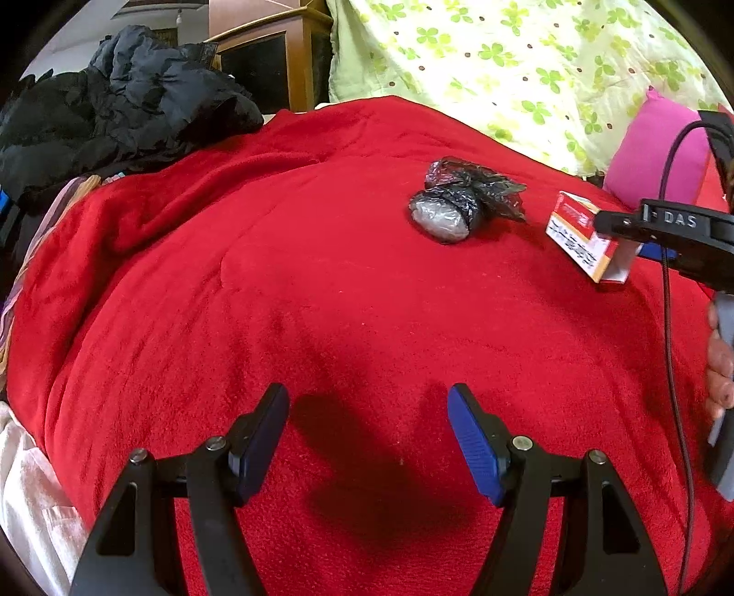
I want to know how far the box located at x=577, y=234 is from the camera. About 180 millimetres from the camera.
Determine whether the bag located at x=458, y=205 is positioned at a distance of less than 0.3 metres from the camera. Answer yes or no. yes
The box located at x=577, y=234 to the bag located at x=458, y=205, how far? Looks like 108 millimetres.
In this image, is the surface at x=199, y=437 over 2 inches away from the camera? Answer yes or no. yes
